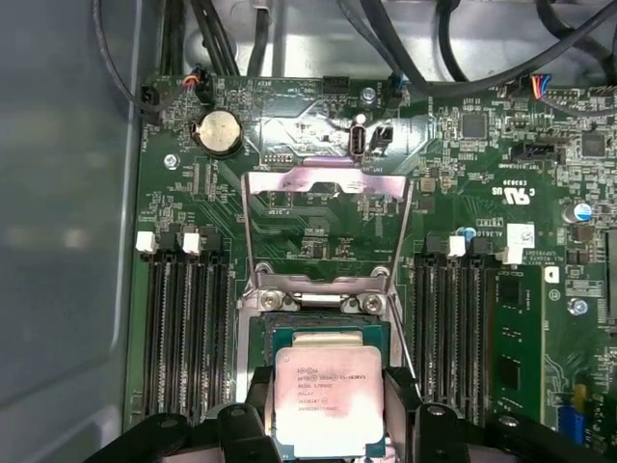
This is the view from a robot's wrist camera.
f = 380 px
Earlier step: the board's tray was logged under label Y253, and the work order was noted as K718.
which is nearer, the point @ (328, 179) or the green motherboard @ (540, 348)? That would be the green motherboard.
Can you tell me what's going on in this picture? A black gripper is at a processor on a green motherboard, with memory slots on both sides and dark cables along the top.
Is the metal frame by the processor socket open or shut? It's open.
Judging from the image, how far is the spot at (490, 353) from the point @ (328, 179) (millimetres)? Estimated: 108 mm.
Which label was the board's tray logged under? Y253
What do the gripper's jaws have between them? A processor (CPU).
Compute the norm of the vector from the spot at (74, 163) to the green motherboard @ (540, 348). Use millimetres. I get 188 mm.
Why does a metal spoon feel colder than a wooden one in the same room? Metal conducts heat away from your hand faster than wood does.
